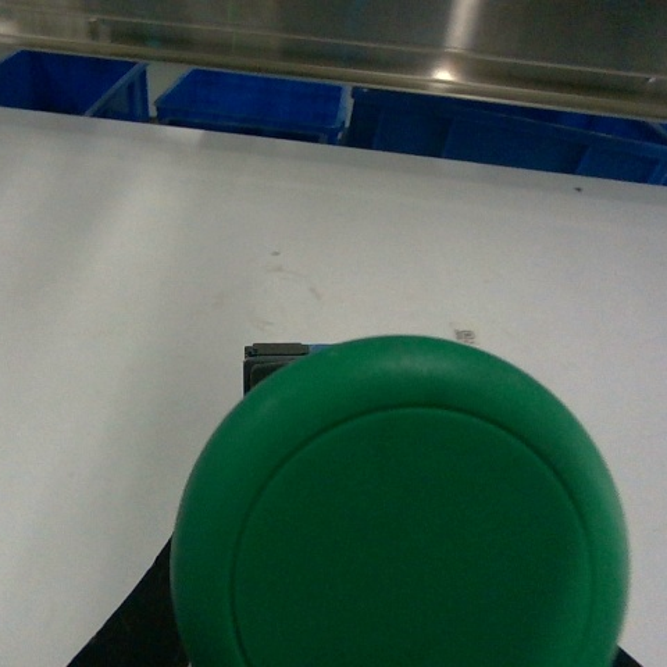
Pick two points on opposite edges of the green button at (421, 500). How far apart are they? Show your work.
Physical size: about 5.5 cm
Edge pixels: (181, 500), (620, 500)
Apparent size = 620 - 181 = 439 px
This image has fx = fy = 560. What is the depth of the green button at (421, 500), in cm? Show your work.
Distance = focal length * physical size / apparent size = 560 * 5.5 / 439 = 7.0 cm
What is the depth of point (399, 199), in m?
0.504
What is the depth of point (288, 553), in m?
0.067
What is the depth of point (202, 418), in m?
0.346
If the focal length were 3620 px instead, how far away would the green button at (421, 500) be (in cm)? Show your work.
Distance = focal length * physical size / apparent size = 3620 * 5.5 / 439 = 45.4 cm
